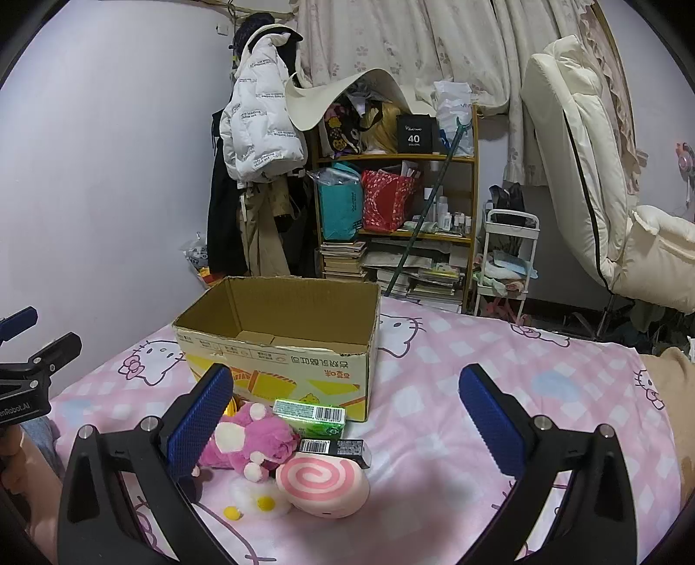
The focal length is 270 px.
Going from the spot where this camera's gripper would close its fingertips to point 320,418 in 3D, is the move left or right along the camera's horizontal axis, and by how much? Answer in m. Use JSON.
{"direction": "left", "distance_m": 0.027}

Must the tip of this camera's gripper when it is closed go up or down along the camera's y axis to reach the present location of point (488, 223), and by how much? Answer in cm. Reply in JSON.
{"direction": "up", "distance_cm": 25.1}

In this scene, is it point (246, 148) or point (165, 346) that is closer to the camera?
point (165, 346)

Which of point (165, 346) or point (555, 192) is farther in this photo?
point (555, 192)

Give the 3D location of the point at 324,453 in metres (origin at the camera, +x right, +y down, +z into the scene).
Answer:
(-0.020, 0.154, 0.217)

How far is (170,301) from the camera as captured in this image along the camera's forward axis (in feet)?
3.787

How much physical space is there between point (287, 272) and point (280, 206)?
31.2cm

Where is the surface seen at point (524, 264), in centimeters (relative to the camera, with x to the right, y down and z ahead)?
(70.8, -9.8, 89.6)

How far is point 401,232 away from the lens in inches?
42.38

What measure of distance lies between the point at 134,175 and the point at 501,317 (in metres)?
1.782

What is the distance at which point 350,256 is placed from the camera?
3.897ft

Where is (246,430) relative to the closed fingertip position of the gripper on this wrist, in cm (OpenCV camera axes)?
(-9.1, 9.1, 7.7)

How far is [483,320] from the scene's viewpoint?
481mm

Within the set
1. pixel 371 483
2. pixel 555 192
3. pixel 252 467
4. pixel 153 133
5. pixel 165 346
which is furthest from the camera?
pixel 153 133

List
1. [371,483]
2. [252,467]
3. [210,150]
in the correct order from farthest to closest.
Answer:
[210,150]
[371,483]
[252,467]

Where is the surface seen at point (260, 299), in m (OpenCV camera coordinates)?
(-0.133, 0.017, 0.405)

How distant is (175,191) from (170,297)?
52.9 centimetres

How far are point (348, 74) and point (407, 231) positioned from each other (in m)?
0.883

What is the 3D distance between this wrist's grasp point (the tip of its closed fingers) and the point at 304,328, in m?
0.296

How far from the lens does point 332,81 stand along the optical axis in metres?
1.066

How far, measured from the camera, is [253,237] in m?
1.182

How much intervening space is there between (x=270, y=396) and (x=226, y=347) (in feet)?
0.272

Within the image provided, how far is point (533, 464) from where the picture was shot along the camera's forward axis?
0.147 feet

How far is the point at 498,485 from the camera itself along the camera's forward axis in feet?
0.611

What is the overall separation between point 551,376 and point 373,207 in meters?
0.921

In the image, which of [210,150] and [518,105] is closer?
[518,105]

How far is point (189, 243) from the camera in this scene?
1162 mm
